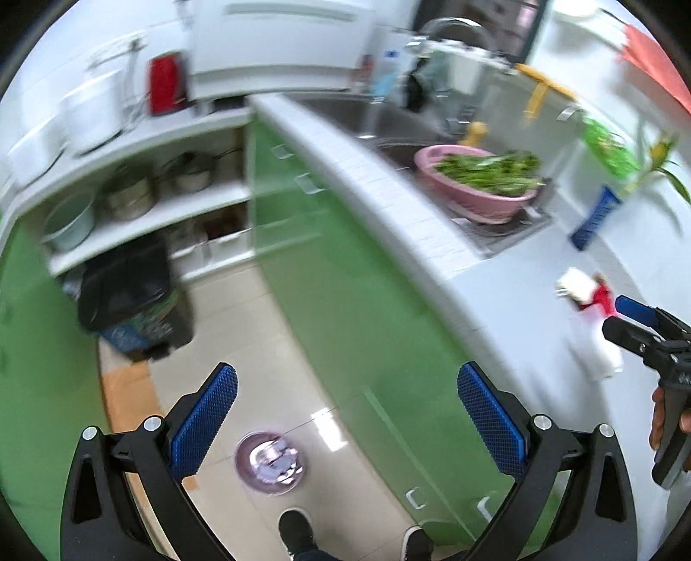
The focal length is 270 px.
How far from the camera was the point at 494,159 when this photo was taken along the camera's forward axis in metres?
0.437

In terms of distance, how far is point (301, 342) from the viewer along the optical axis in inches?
38.70

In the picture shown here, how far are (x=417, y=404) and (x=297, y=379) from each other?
2.189 ft

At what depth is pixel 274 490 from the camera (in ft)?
2.056

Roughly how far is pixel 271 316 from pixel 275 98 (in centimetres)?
85.9

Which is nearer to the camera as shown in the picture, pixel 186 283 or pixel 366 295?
pixel 366 295

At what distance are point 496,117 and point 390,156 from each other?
0.430 m

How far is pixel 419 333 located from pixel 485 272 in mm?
119

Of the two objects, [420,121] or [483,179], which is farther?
[420,121]

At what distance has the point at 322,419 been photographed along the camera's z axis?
912 millimetres

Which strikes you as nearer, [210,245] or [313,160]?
[313,160]

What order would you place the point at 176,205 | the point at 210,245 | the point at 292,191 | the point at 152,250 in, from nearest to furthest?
the point at 292,191 < the point at 152,250 < the point at 176,205 < the point at 210,245

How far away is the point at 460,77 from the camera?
48.7cm

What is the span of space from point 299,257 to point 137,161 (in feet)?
2.794

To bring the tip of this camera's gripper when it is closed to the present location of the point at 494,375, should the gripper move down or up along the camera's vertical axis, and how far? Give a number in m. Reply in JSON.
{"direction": "down", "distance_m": 0.053}

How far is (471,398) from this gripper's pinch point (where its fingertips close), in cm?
6.4

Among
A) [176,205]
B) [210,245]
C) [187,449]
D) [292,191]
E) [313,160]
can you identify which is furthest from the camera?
[210,245]

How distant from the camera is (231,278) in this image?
119.0 cm

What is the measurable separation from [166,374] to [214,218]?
78.9 cm

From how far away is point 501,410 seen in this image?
71 millimetres

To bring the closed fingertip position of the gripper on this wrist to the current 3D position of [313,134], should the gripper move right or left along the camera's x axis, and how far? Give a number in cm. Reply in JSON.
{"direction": "left", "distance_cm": 6.5}

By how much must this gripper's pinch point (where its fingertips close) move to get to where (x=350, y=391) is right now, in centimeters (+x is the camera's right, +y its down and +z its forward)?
(0.7, 23.8, 56.6)

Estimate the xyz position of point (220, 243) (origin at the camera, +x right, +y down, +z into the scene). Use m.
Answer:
(-0.542, -0.210, 1.029)

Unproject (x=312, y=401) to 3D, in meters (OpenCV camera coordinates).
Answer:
(-0.137, 0.416, 0.945)

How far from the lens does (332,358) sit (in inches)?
28.57

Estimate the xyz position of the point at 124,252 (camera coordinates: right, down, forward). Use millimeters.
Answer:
(-825, -146, 715)

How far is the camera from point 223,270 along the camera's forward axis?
115.8cm
